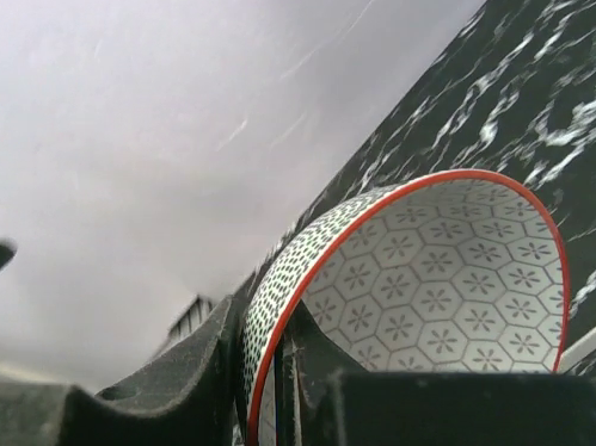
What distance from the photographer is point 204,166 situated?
0.678 meters

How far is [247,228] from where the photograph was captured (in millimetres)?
751

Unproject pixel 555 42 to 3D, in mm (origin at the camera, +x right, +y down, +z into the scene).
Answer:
(264, -185, 495)

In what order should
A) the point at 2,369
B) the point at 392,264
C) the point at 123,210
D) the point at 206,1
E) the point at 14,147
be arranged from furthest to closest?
the point at 2,369 → the point at 123,210 → the point at 14,147 → the point at 206,1 → the point at 392,264

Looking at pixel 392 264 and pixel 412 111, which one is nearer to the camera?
pixel 392 264

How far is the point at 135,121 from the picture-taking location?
0.622 metres

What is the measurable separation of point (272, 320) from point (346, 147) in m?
0.620

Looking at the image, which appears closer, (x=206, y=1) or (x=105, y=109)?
(x=206, y=1)

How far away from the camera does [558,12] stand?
1.682 ft

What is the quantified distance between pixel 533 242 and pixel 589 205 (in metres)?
0.271

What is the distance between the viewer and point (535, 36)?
0.521 m

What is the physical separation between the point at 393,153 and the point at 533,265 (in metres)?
0.459

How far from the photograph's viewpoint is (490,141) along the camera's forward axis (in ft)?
1.619

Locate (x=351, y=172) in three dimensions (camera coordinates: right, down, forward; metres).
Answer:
(0.074, -0.069, 0.655)

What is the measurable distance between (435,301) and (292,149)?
535 mm

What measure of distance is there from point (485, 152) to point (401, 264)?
1.192 feet

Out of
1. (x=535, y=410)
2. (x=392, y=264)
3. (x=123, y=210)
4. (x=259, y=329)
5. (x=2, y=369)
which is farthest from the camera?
(x=2, y=369)

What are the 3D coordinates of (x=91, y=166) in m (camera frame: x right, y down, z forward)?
(-0.284, -0.078, 0.642)

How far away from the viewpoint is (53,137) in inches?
24.02

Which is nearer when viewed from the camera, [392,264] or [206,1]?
[392,264]

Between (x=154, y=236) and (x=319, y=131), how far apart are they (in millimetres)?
297

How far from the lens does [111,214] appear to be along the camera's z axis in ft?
2.250

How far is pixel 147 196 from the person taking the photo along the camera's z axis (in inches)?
26.94
